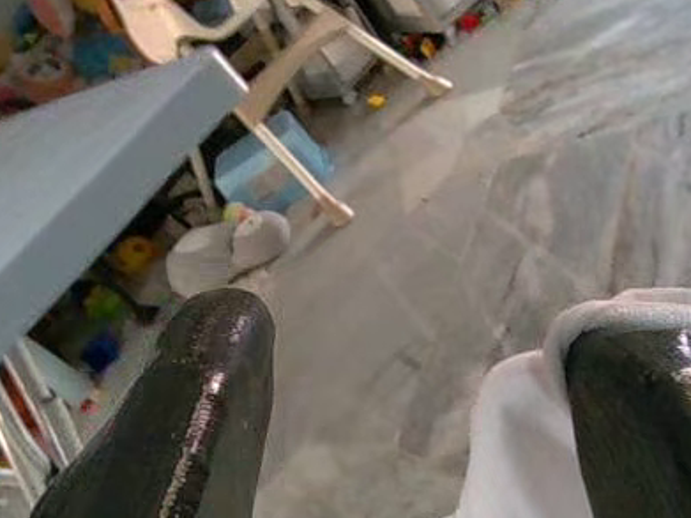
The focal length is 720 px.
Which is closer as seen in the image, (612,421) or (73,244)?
(612,421)

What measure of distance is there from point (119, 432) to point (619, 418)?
5.3 cm

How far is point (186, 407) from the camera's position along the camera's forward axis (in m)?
0.069

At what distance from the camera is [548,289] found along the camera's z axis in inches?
48.59

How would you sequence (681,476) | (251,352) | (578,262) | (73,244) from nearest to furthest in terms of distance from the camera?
(681,476) → (251,352) → (73,244) → (578,262)

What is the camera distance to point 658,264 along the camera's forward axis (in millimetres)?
1137

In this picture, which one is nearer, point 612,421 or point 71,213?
point 612,421

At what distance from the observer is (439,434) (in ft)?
3.746

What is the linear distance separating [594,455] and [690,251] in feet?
3.785

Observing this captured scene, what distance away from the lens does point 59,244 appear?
1.650ft

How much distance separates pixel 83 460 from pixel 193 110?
0.521 m

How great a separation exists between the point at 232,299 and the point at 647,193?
1298 millimetres

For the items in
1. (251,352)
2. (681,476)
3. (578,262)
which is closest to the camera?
(681,476)

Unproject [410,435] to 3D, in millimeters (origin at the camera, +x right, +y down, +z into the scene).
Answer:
(108, 292, 1173)

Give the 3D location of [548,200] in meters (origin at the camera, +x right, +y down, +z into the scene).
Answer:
(0.399, -0.113, 1.404)

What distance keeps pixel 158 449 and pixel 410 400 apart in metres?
1.196

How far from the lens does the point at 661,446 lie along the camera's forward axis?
0.069m

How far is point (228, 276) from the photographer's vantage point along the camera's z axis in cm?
183.7

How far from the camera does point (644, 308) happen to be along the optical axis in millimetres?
91

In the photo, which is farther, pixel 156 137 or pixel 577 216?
pixel 577 216

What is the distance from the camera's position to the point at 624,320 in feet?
0.291

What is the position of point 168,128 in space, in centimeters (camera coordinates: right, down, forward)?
(-13.1, -9.7, 55.1)
